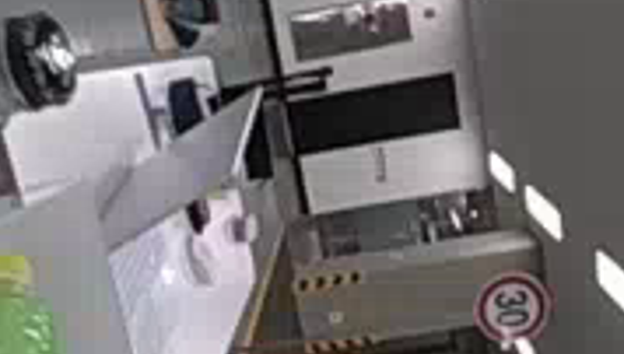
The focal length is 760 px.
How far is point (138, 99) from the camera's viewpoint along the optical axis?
1.289m

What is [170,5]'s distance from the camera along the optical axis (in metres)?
4.933

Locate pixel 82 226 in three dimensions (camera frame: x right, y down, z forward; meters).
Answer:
(-0.133, 0.029, 0.439)

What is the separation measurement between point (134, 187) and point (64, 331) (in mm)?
640

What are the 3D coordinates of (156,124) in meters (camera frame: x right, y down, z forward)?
(-0.275, -0.091, 1.347)

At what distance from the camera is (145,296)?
116.3 centimetres

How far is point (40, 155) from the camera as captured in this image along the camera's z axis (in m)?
0.888

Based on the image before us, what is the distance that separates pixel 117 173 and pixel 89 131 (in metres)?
0.098

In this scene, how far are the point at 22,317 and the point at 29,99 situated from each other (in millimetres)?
126

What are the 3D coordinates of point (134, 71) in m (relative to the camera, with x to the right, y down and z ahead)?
(-0.299, -0.176, 1.296)

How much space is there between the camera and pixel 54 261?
0.422m

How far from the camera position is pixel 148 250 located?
122.3 cm

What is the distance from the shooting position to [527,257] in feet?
25.832

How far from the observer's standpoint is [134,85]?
1.279 meters

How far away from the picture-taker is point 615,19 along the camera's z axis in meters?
4.891
